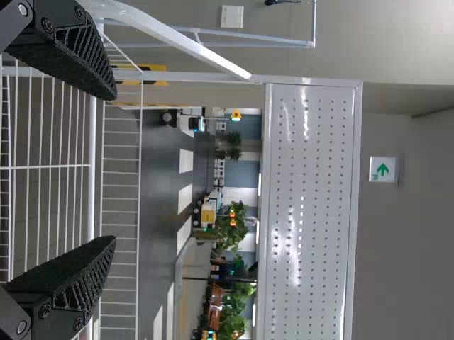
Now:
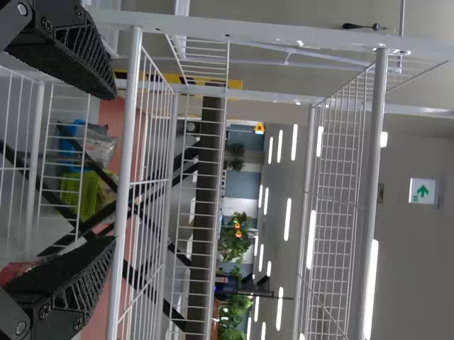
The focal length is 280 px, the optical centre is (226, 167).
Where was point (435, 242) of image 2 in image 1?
[433, 221]
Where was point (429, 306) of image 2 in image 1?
[428, 283]
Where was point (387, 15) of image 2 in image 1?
out of view
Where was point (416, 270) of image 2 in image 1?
[414, 249]
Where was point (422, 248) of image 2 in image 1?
[420, 227]
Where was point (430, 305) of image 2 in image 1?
[429, 282]
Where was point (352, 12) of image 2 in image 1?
out of view
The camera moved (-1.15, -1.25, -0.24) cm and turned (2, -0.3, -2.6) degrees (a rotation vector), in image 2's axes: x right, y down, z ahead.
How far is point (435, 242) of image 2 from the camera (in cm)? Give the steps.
In image 1: (433, 221)
Lens distortion: small
Corrected for the turn = (433, 221) rotated by (-2, 0.3, 2.6) degrees = (434, 241)
Disparity in x = 434 - 435 = -1 px, too small to triangulate
Depth by eye ≈ 190.9 cm
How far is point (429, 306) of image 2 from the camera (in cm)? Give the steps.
In image 1: (428, 283)
Lens distortion: small
Corrected for the turn = (428, 283) rotated by (-2, 0.3, 2.6) degrees = (428, 304)
Disparity in y = 304 - 306 = -2 px, too small to triangulate
Depth by eye ≈ 191.8 cm
